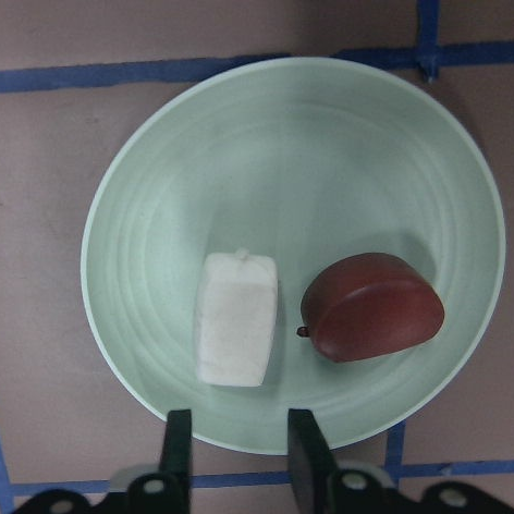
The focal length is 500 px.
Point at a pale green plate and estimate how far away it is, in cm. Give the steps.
Pixel: (307, 162)
Edge pixels: (81, 280), (503, 229)
Apparent span = √((503 − 81)² + (280 − 229)²) = 425 px
True span ≈ 19.6 cm
Distance from the camera = focal length × true span ÷ apparent span = 500 × 19.6 ÷ 425 = 23.1 cm
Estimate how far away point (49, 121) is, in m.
0.240
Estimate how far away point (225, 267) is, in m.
0.229
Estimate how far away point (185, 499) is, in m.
0.119
